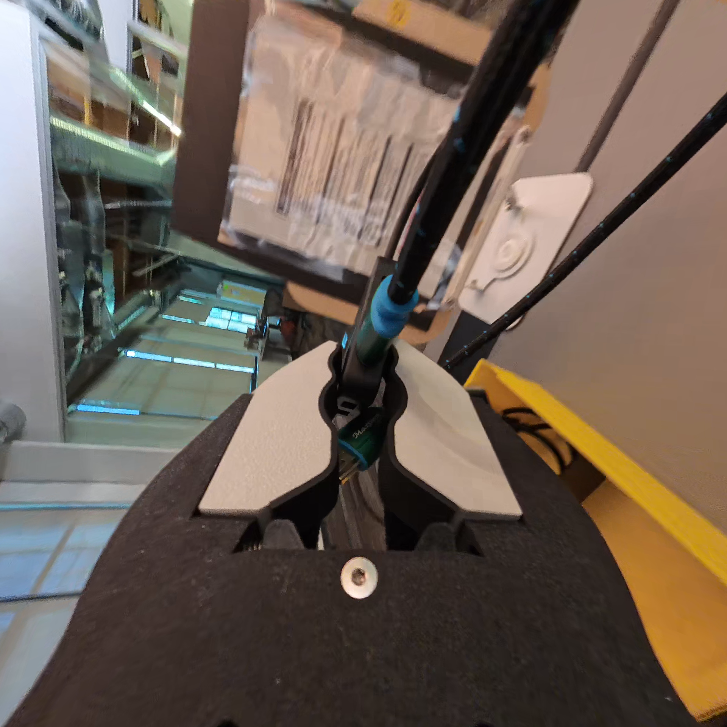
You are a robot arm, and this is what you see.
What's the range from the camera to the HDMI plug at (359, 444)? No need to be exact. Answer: about 0.1 meters
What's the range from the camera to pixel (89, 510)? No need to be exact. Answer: about 2.7 meters
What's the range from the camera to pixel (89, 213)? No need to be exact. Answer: about 3.3 meters
